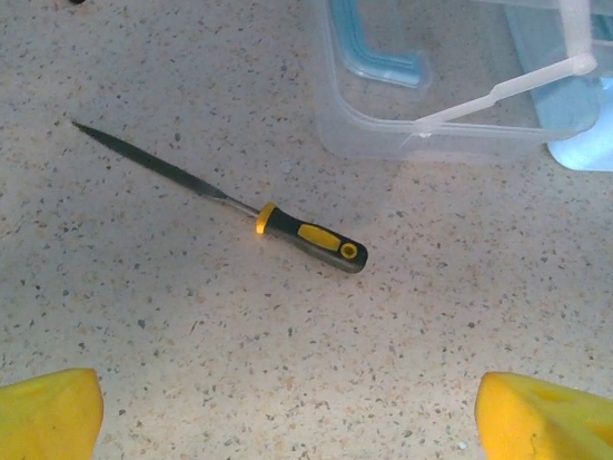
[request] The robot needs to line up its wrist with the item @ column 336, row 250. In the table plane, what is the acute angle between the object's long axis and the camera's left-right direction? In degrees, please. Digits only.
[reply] 24
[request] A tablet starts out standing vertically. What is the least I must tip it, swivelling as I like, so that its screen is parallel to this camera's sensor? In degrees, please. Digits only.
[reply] 65
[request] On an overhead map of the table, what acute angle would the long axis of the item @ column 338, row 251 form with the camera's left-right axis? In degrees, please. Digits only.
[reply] 24
